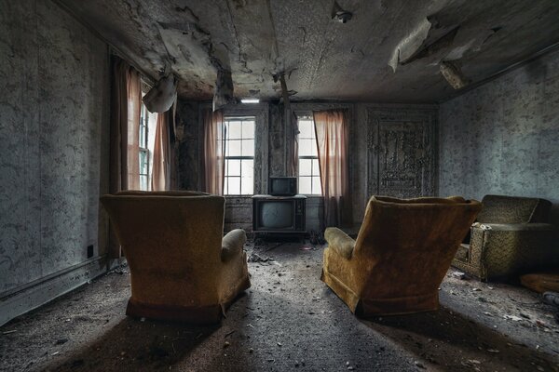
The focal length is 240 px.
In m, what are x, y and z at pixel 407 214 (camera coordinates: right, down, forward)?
(0.76, 0.17, 1.40)

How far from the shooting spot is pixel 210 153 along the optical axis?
4531 mm

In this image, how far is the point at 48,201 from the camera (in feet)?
6.46

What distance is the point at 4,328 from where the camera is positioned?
1552mm

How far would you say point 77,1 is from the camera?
81.2 inches

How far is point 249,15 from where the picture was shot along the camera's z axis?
223 centimetres

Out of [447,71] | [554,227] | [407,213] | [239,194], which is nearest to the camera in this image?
[407,213]

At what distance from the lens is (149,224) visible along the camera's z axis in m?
1.39

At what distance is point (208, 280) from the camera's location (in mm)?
1540

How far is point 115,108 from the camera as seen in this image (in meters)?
2.65

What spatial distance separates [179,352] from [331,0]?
282 cm

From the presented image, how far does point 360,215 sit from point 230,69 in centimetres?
351

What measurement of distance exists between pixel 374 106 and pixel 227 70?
2957 millimetres

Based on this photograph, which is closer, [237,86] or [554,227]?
[554,227]

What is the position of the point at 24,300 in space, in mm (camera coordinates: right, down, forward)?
(-1878, 848, 1741)

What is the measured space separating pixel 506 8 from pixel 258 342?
342 cm

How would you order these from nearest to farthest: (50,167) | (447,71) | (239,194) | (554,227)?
(50,167), (554,227), (447,71), (239,194)

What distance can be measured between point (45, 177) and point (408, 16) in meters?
3.49

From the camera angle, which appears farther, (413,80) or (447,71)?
(413,80)

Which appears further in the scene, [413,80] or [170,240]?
[413,80]

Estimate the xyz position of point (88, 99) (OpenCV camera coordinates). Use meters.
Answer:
(-1.93, -0.88, 2.38)

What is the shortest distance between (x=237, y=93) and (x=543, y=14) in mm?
3838

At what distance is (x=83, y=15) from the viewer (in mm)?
2234
